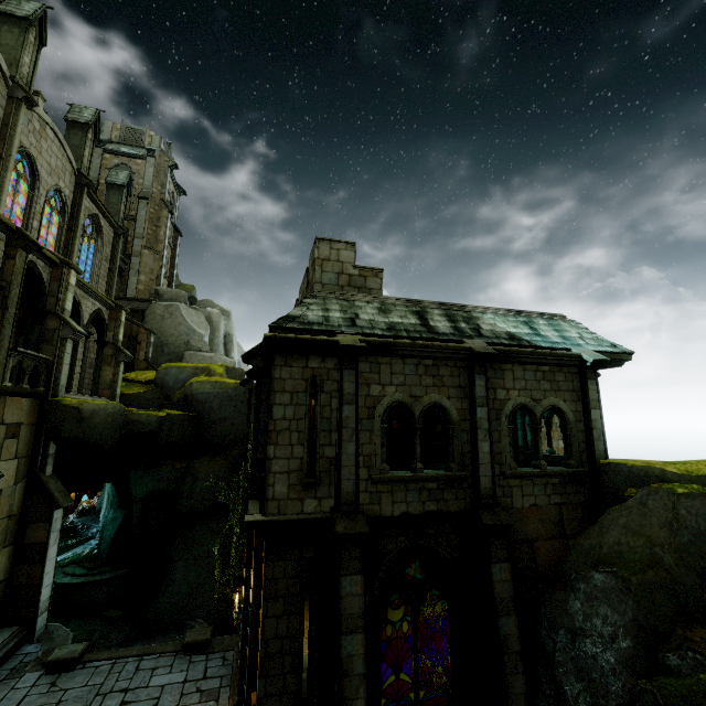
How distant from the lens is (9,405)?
12.1m

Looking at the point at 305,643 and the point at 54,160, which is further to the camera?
the point at 54,160

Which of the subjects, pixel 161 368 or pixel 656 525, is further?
pixel 161 368

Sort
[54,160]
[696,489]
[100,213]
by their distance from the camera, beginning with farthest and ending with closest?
[100,213] → [54,160] → [696,489]

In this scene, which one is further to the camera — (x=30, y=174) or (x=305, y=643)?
(x=30, y=174)

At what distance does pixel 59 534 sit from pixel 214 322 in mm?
22766

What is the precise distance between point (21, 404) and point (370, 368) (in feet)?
42.5

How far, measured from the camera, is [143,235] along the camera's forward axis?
3014cm

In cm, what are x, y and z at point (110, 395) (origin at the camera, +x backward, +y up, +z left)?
(-1959, -236, 1344)

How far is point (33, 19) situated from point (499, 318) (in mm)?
24464

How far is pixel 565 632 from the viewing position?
7879 millimetres

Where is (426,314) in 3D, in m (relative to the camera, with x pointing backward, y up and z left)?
(-11.01, 1.19, -2.29)

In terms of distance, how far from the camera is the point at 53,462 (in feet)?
46.0

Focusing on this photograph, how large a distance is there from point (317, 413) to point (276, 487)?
1943mm

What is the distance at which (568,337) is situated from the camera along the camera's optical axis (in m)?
11.8

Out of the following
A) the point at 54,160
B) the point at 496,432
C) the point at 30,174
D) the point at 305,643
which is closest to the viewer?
the point at 496,432

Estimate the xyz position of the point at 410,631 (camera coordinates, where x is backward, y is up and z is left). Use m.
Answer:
(-12.90, -10.18, -2.12)

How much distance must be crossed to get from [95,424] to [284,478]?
1116 cm

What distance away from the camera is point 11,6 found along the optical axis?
1612cm

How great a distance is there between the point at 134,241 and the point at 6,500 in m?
23.8

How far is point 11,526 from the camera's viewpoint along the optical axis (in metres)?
12.6

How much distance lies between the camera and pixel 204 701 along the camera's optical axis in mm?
9930

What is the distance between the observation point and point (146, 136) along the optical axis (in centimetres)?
3300
